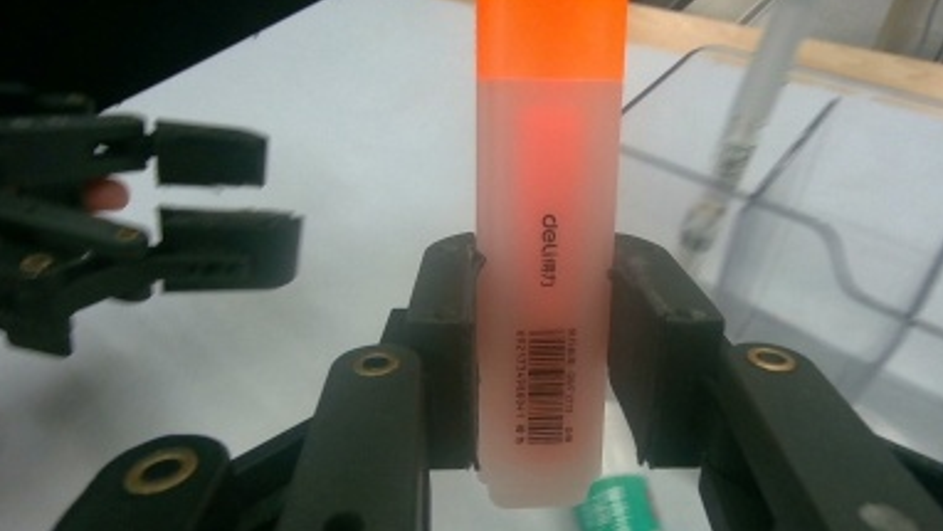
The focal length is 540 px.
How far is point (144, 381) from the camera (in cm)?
23.1
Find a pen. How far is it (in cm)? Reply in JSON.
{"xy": [788, 23], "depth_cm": 14.1}
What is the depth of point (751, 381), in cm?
6.8
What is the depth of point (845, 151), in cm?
16.3
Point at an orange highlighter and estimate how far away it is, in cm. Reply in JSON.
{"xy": [551, 30], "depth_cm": 8.5}
